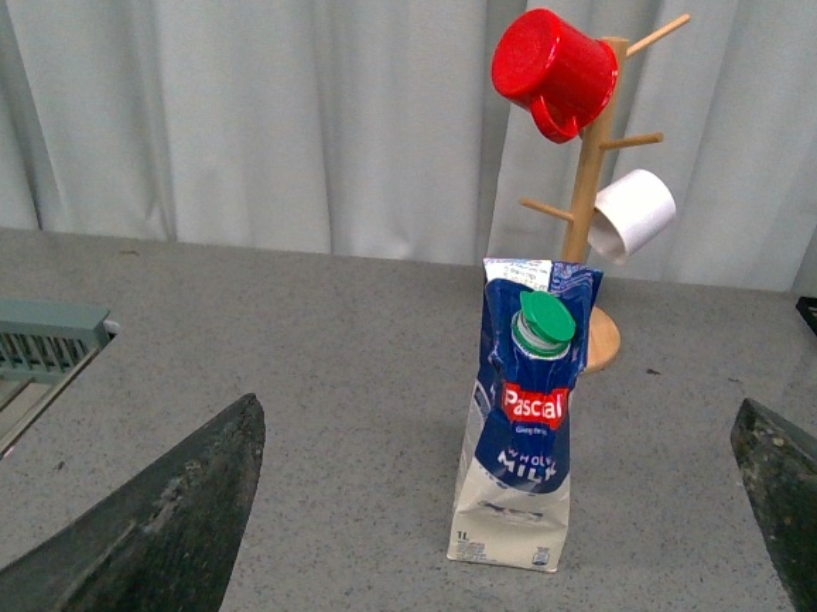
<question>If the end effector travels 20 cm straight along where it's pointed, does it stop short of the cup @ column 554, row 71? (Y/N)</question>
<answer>Y</answer>
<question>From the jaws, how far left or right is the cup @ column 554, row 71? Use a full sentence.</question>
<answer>Compared with the fingertips, the cup @ column 554, row 71 sits off to the side by 6.9 cm right.</answer>
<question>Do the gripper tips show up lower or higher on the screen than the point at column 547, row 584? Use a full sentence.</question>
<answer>The gripper tips are higher in the picture.</answer>
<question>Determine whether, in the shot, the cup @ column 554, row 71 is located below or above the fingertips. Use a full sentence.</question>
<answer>In the shot, the cup @ column 554, row 71 is above the fingertips.</answer>
